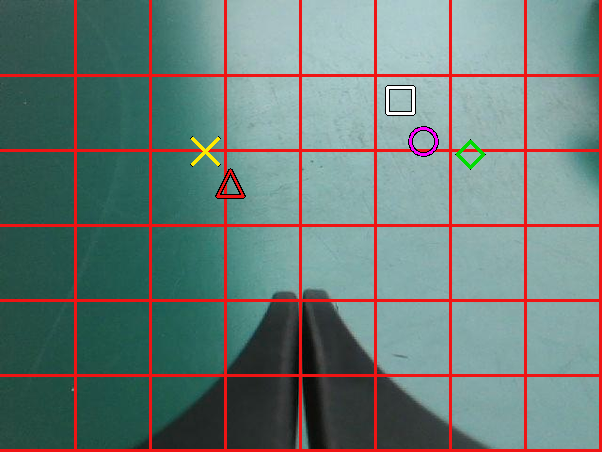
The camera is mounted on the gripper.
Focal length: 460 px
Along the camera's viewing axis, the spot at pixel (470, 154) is 40.6 centimeters out.
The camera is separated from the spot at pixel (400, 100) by 45.7 centimeters.
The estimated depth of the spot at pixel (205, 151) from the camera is 40.9 centimeters.
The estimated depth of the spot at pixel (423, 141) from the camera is 41.7 centimeters.
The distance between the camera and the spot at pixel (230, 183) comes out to 38.3 centimeters.
